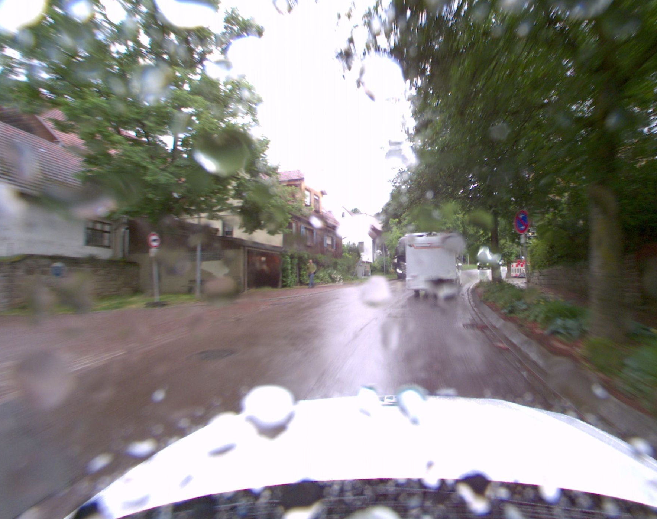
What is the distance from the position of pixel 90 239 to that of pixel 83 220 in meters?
1.03

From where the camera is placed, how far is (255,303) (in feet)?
49.5

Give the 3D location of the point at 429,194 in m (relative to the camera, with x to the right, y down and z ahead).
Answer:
(4.25, -2.66, 14.48)

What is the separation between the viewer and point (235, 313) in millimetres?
12077

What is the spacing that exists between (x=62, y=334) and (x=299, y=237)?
18539 millimetres

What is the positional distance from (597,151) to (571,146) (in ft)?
3.35

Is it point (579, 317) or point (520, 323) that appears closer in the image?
point (579, 317)

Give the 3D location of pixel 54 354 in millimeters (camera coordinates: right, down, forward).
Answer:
(-4685, 1658, 7260)

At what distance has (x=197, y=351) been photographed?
6874 mm

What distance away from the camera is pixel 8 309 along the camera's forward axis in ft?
52.3

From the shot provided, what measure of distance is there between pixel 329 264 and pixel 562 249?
24.1 m

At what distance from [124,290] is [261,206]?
33.2 ft

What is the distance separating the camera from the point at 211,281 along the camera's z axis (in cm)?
2089

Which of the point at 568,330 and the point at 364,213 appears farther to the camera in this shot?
the point at 364,213

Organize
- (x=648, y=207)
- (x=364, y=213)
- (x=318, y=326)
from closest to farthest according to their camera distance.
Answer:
(x=318, y=326) → (x=648, y=207) → (x=364, y=213)

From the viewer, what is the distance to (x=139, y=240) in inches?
907

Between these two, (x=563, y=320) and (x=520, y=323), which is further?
(x=520, y=323)

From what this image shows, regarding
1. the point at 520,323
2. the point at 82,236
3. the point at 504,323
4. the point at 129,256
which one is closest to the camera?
the point at 520,323

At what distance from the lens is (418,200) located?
1524 cm

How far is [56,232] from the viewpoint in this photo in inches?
755

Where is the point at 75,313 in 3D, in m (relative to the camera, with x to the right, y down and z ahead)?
(-9.41, 2.03, 15.67)

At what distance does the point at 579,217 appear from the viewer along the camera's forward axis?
42.5ft

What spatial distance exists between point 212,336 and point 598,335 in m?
7.23
